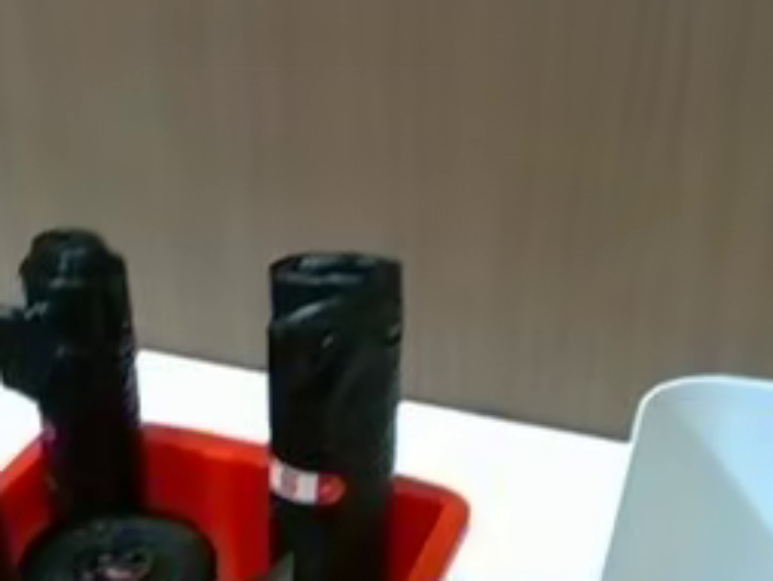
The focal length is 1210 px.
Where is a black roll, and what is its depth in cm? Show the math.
Pixel: (334, 304)
Opposite edges: (273, 478), (392, 478)
Size in the image = 392 − 273 = 119 px
True size ≈ 4.2 cm
Depth = focal length × true size / size in the image = 1210 × 4.2 / 119 = 42.7 cm
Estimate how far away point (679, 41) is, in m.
0.513
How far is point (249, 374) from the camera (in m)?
0.676
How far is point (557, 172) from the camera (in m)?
0.560
